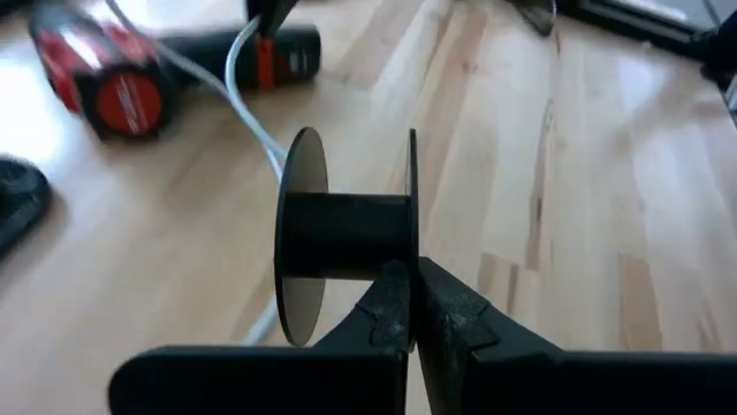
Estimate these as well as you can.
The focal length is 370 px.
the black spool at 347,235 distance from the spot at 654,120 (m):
0.473
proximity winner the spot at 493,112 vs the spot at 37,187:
spot at 37,187
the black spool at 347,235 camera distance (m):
0.109
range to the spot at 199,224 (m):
0.245
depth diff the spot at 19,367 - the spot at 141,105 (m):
-0.063
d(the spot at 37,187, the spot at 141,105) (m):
0.079
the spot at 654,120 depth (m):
0.425
